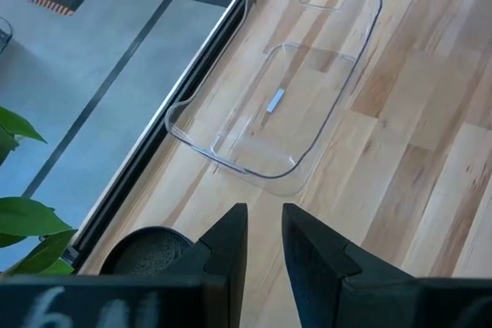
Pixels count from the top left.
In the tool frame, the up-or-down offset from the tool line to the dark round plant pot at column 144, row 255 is 0.139m down.
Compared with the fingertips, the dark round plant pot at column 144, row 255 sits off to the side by 0.112m to the left.
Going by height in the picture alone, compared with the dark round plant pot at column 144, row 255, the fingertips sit higher.
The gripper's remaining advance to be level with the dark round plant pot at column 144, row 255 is 0.163m.
